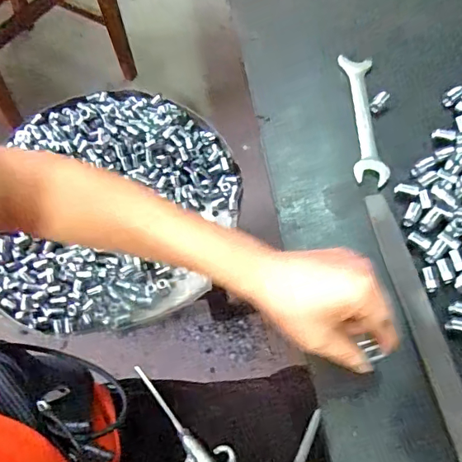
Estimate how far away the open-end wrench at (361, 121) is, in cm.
50.1
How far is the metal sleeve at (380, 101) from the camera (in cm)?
50.8
